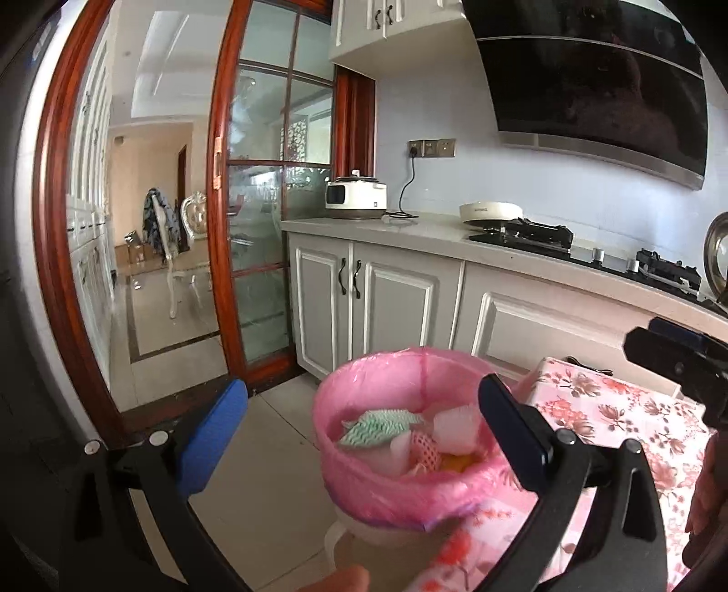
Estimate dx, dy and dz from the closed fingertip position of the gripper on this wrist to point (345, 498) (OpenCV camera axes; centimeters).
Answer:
(-1.9, 17.1, 10.7)

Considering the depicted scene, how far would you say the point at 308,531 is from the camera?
0.631 metres

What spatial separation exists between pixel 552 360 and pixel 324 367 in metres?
0.918

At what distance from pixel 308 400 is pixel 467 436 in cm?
105.2

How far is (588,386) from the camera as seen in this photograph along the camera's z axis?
0.395 meters

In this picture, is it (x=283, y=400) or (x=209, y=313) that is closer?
(x=283, y=400)

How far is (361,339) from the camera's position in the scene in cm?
97.1

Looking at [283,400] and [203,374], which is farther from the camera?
[203,374]

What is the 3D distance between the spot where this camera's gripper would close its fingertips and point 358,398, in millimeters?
282

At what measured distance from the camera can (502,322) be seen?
2.002ft

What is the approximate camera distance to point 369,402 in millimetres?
400

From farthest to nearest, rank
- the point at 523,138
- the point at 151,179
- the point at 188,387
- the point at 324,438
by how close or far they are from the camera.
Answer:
the point at 151,179
the point at 188,387
the point at 523,138
the point at 324,438

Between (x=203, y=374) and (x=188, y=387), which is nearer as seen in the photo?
(x=188, y=387)

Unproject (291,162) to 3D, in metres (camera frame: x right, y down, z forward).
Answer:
(-0.349, -0.668, 1.227)

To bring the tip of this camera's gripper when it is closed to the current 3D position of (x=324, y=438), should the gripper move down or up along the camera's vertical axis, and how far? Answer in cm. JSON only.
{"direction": "down", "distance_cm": 9.8}

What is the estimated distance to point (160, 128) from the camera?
10.369ft

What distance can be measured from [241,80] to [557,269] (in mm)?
1368

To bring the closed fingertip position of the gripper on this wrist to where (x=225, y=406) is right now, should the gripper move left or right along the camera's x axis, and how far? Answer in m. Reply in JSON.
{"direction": "left", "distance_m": 0.051}

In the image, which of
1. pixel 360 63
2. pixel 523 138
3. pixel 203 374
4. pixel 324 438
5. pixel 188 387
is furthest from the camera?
pixel 203 374

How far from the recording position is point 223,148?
912 millimetres

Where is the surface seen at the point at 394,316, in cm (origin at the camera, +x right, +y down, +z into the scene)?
(9.5, 5.1, 84.4)

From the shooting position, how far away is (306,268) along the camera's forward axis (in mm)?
1088

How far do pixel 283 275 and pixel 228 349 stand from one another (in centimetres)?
46.1

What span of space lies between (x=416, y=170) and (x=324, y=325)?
85.8 cm

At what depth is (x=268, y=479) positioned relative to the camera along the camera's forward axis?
0.806 metres

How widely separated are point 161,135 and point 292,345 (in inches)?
184.12

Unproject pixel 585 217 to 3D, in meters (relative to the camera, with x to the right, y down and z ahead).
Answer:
(0.853, -0.313, 0.791)
